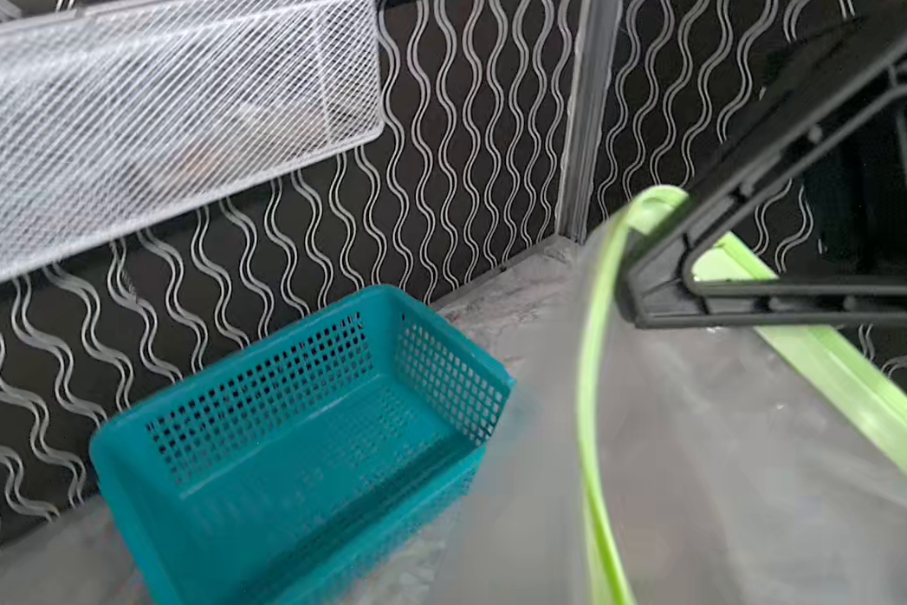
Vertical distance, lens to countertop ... 20.3 in
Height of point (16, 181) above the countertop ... 14.0 in
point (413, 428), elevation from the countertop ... 0.0 in
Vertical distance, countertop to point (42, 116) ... 15.0 in
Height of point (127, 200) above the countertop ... 12.8 in
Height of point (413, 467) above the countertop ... 0.0 in
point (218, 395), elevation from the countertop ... 3.3 in
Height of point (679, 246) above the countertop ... 17.4 in
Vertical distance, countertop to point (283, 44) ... 15.1 in
